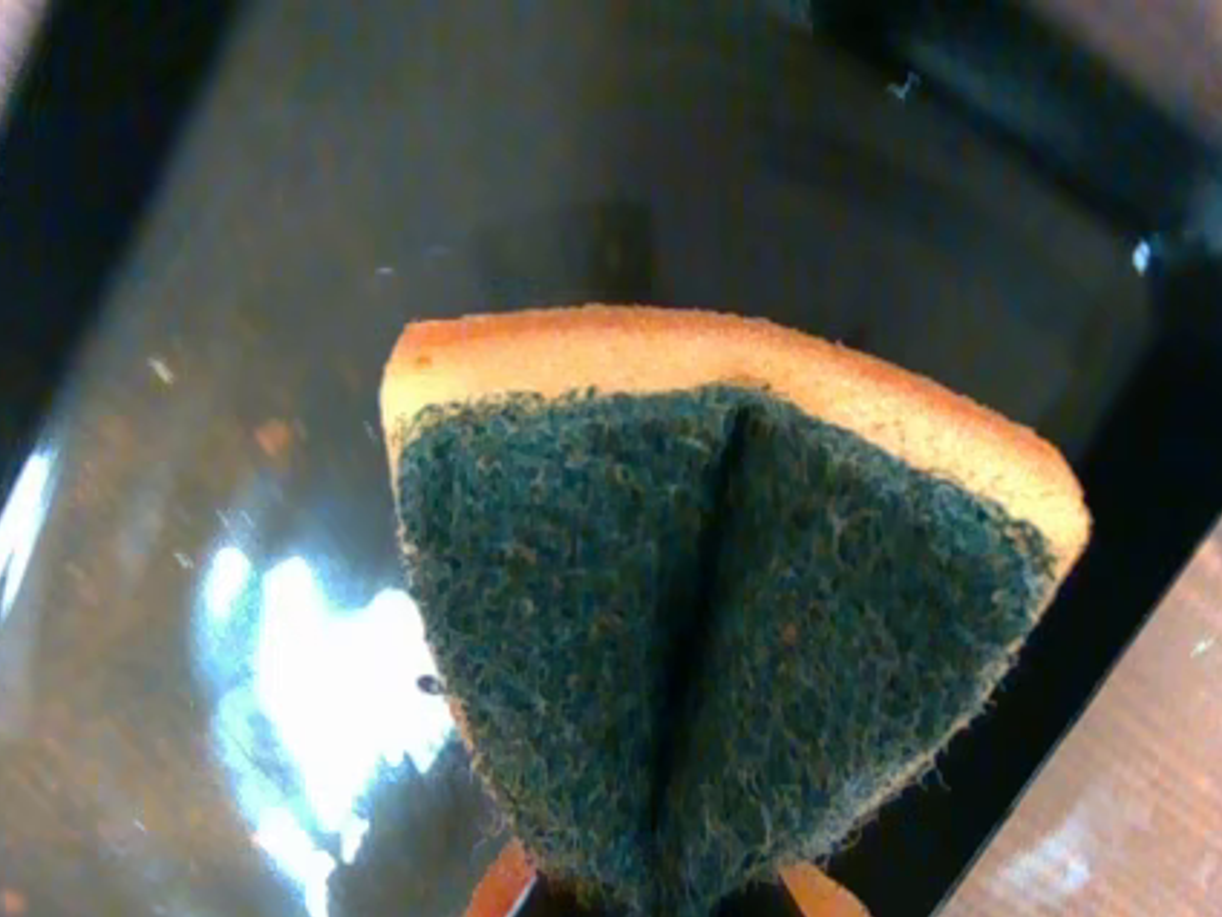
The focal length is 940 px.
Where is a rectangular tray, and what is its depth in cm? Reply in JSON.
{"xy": [289, 174], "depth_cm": 16.4}
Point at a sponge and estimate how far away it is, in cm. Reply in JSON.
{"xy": [745, 543], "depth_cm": 7.3}
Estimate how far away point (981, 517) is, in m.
0.068
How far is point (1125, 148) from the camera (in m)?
0.154
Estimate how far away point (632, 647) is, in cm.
7.3
